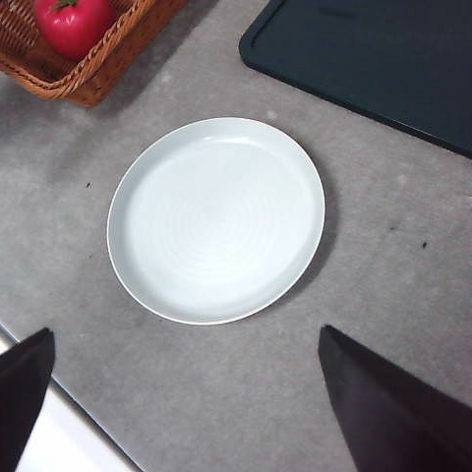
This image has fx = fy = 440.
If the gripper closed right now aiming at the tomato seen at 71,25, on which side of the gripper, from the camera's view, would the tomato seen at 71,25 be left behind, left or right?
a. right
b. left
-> b. left
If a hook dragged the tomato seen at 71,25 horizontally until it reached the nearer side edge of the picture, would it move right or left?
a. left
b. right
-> a. left
